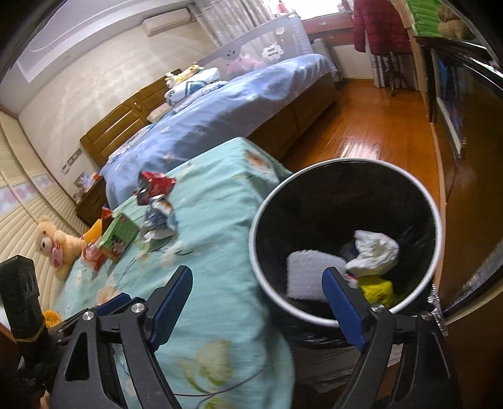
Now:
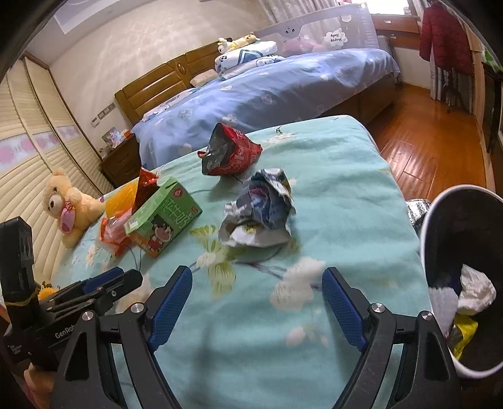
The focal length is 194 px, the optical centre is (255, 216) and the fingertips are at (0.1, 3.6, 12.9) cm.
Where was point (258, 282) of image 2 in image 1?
[156, 258]
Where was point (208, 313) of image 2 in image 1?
[137, 281]
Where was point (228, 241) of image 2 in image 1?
[145, 240]
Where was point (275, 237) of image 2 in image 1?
[166, 233]
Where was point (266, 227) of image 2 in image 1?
[160, 228]
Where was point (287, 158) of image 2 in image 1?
[187, 183]
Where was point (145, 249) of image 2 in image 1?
[111, 258]
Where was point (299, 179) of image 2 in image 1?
[187, 197]
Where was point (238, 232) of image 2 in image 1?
[148, 234]
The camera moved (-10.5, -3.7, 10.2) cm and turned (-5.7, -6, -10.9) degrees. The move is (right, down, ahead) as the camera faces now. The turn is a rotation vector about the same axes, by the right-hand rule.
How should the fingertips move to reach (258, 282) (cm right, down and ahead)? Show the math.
Match in image 1: (156, 258)
Lens distortion: too large to triangulate
Depth by eye ≈ 12.7 cm
Right of the camera ≈ 0.2 cm
Down from the camera ≈ 4.5 cm
Offset = (right, down, depth) − fingertips = (0.2, 4.5, 12.7) − (0.1, 3.6, 12.9) = (0.1, 0.9, -0.2) cm
Between the fingers? yes
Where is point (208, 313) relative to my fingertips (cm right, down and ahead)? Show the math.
Match in image 1: (137, 281)
Lens distortion: noticeable, but triangulation still works here
Corrected for the turn = (137, 281) rotated by (5.7, 6, 10.9) degrees = (158, 238)
Shift in y = 238 − 313 = -75 px
Pixels from centre = 238 − 216 = 22 px
Depth = (focal length × move down − pixels from centre × move ahead) / shift = (194 × (-3.7) − 22 × 10.2) / (-75) = (-717.8 − 224.4) / (-75) = -942.2 / (-75) = 12.6 cm
Right of the camera ≈ -3.4 cm
Down from the camera ≈ 7.0 cm
Offset = (right, down, depth) − fingertips = (-3.4, 7.0, 12.6) − (0.1, 3.6, 12.9) = (-3.5, 3.4, -0.3) cm
Between the fingers? no
